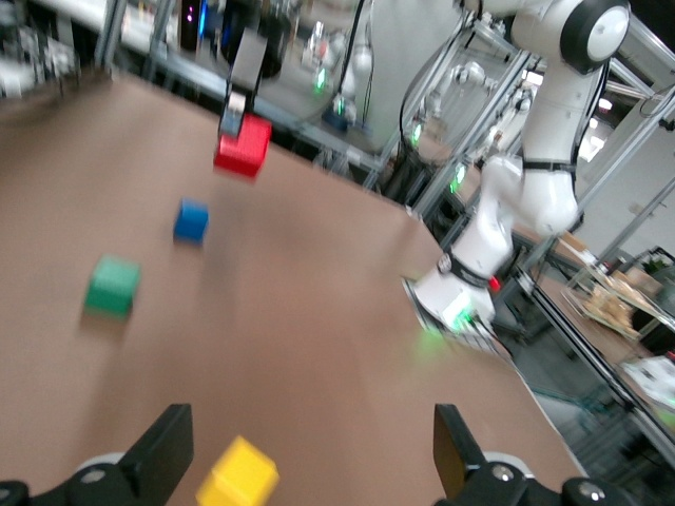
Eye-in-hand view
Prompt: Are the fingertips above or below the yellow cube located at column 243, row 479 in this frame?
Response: above

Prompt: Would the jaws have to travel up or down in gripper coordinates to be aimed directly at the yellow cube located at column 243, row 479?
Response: down

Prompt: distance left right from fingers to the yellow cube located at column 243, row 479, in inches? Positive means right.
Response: -3.3

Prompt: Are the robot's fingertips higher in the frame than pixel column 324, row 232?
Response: no

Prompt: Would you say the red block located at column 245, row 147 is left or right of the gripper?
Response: left

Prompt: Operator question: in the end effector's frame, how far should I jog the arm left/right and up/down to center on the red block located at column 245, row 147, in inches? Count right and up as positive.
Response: [-4.4, 6.8]

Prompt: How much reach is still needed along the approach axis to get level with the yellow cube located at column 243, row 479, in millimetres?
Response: 210

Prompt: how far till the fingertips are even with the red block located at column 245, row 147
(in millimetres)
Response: 375

